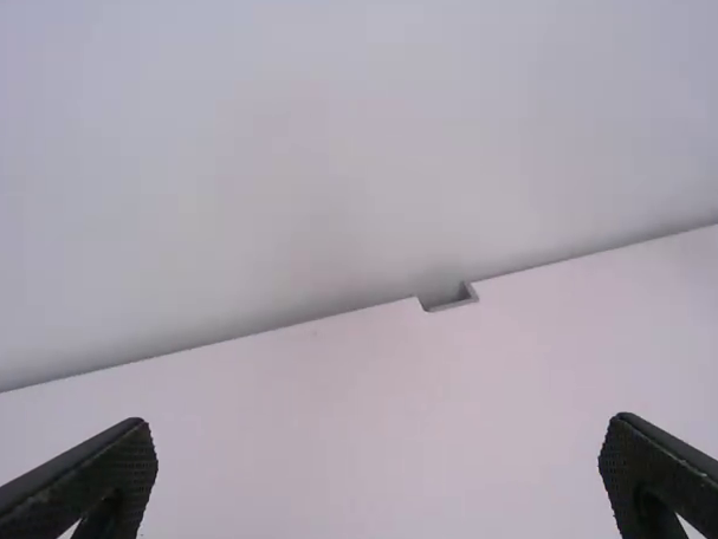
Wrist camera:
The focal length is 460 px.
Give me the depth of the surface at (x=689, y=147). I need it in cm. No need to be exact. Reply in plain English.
The surface at (x=689, y=147) sits 51 cm from the camera.
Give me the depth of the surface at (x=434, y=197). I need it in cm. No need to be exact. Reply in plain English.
The surface at (x=434, y=197) sits 49 cm from the camera.
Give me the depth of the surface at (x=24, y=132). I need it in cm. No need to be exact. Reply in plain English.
The surface at (x=24, y=132) sits 37 cm from the camera.
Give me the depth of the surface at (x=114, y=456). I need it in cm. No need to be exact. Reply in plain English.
The surface at (x=114, y=456) sits 8 cm from the camera.
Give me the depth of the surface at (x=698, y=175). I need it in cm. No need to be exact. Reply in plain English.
The surface at (x=698, y=175) sits 54 cm from the camera.
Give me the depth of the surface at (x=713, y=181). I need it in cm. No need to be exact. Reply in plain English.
The surface at (x=713, y=181) sits 55 cm from the camera.
